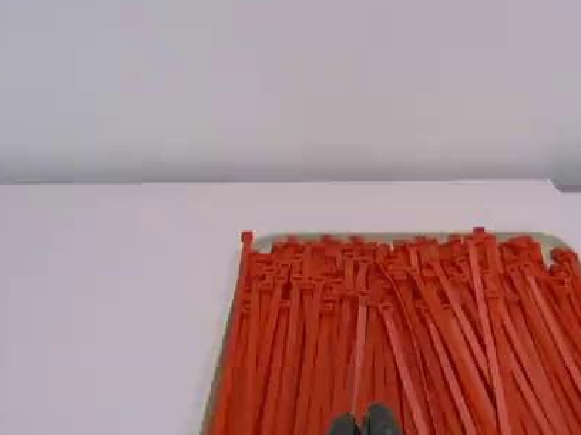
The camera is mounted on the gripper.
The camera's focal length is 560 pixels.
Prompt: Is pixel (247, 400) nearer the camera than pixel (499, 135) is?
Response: Yes.

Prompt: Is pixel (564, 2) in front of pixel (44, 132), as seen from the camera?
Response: Yes.

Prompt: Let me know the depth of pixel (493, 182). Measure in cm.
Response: 54.5

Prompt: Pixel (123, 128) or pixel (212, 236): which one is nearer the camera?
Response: pixel (212, 236)

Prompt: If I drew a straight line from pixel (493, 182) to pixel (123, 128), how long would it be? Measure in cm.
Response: 37.5

